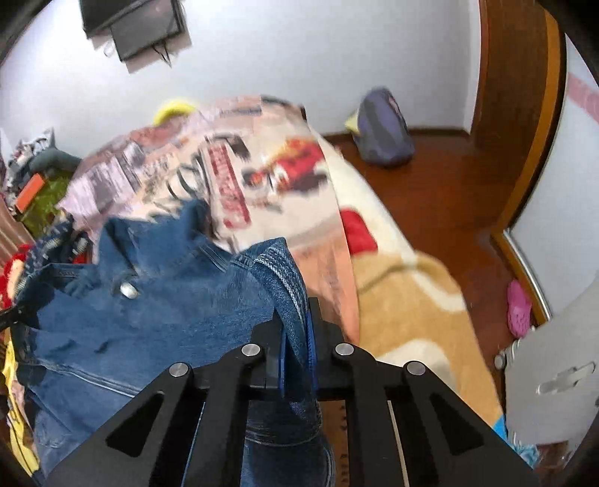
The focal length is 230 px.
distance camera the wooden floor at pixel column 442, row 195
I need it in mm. approximately 975 millimetres
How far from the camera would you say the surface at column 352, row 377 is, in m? approximately 0.064 metres
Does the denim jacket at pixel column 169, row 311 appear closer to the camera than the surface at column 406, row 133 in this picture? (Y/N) Y
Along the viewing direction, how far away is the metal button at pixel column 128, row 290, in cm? approximately 24.0 centimetres
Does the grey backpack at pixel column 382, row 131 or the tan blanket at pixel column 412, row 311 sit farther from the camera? the grey backpack
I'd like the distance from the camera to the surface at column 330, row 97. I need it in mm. approximately 1155 millimetres
